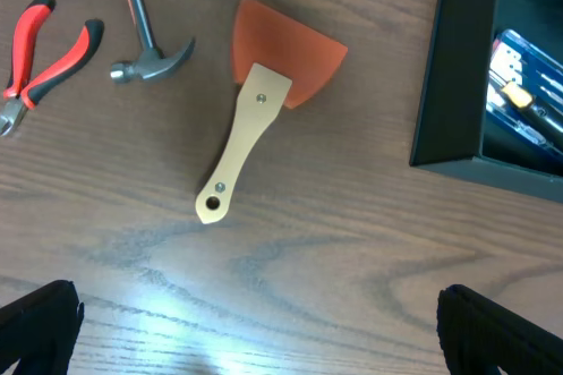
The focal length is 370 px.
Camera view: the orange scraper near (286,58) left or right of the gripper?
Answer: right
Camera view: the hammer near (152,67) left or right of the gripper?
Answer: left
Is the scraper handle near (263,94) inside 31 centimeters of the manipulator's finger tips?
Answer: Yes.
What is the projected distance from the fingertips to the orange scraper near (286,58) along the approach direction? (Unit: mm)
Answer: 236
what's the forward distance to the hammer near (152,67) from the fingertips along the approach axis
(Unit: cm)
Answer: 21.4
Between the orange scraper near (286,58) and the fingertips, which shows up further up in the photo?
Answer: The orange scraper near (286,58).
